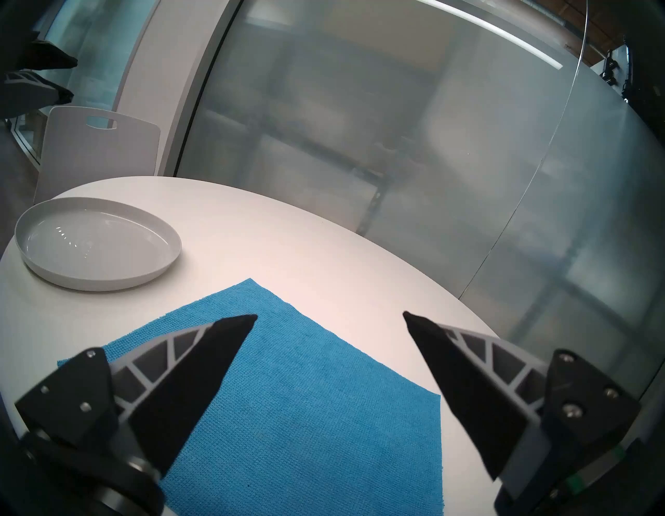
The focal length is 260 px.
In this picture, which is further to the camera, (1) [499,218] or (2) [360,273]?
(1) [499,218]

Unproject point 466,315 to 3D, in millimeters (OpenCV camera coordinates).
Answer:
(350, 159, 613)

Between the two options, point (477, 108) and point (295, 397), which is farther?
point (477, 108)

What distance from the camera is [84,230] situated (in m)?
0.25

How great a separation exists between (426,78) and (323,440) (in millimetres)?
1051

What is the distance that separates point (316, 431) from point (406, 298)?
0.40 m

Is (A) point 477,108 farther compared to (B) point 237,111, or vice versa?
(B) point 237,111

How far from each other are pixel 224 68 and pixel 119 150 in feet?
1.87

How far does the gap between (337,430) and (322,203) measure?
0.90 m

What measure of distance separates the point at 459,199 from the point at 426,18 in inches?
26.90

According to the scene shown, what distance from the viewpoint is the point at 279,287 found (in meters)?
0.35

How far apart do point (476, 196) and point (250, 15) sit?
118.4 cm

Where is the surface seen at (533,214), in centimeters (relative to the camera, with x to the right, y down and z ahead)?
(71.9, -13.4, 79.8)

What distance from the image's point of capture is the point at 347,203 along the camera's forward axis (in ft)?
3.26

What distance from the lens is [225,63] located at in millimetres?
984

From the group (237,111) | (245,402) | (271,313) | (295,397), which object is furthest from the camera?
(237,111)

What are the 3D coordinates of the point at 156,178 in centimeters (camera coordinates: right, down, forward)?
(-37.7, -16.4, 51.4)

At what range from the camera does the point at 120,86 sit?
1.05m

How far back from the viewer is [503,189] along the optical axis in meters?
0.81

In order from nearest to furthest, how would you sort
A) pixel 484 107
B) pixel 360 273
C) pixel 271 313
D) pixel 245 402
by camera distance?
pixel 245 402
pixel 271 313
pixel 360 273
pixel 484 107

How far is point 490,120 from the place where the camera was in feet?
2.56

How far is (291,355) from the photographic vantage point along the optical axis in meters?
0.24

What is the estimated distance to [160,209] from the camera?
1.295ft
